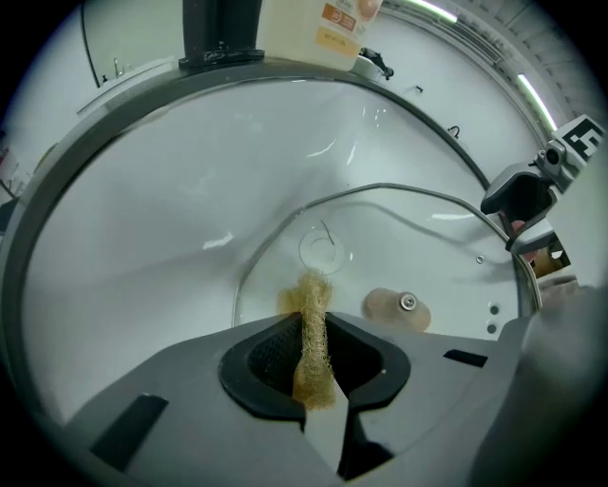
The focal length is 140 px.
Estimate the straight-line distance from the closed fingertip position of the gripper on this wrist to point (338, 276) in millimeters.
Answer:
69

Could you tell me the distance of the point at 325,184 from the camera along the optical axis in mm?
198

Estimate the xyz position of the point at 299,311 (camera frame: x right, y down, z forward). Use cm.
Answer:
(-0.7, 5.1, 10.2)

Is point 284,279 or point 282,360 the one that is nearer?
point 282,360

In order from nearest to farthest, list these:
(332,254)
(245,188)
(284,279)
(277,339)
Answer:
(277,339), (245,188), (284,279), (332,254)

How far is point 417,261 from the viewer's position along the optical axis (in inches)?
7.49

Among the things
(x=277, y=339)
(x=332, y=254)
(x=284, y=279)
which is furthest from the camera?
(x=332, y=254)

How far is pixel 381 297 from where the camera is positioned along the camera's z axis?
0.137m

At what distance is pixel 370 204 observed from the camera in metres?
0.215

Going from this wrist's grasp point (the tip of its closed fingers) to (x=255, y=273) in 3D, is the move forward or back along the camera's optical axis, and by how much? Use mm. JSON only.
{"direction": "forward", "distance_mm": 32}

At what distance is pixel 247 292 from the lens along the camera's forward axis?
0.131 meters

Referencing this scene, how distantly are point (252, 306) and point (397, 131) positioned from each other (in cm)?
32.6

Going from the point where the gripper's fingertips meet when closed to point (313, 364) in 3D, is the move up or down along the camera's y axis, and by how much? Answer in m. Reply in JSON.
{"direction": "down", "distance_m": 0.037}

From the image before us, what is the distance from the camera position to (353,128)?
0.594ft

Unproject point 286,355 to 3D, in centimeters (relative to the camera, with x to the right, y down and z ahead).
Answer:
(-1.5, 7.4, 8.0)

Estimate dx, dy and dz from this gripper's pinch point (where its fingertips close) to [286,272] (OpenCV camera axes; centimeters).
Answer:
(-3.2, -2.1, 4.5)

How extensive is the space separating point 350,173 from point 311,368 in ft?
0.821

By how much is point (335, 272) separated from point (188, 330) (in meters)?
0.158

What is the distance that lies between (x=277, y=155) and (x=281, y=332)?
14.1 centimetres

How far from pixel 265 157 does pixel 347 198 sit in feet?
0.454

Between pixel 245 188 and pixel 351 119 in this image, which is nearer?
pixel 245 188

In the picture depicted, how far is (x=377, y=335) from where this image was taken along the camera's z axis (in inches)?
2.63

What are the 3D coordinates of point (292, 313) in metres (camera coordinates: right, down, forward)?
(-0.012, 0.053, 0.101)

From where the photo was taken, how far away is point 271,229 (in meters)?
0.157

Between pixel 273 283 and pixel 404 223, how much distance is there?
219mm

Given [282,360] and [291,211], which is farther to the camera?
[291,211]

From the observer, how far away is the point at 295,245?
17.1 centimetres
